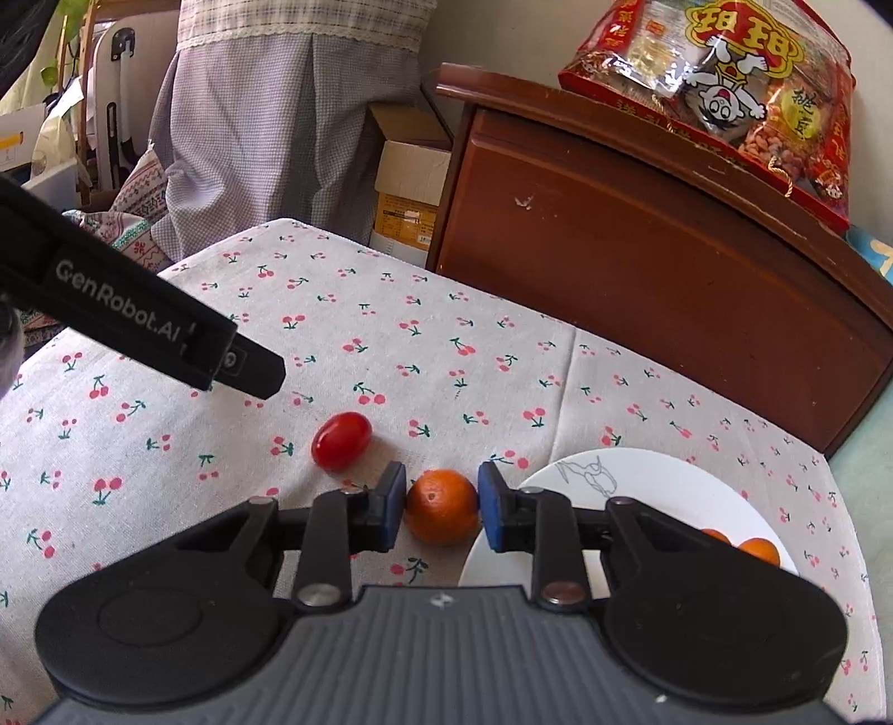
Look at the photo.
Operator: in the frame, does the orange at (x=441, y=502) sit left or right of the plate at (x=662, y=482)? Return JSON.
Robot: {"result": "left"}
Operator: Is the cherry tomato at (x=342, y=439) narrow enough to fit between gripper fingers that open to 1 centimeter? Return JSON.
Robot: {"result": false}
Operator: Could you work out how the cherry tomato at (x=342, y=439) must move to reach the plate at (x=662, y=482), in terms of the camera's left/right, up/down and forward/back? Use centimetres. Count right and down and forward as positive. Return JSON.
Robot: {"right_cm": 15.5, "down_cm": 2.9, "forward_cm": 2.0}
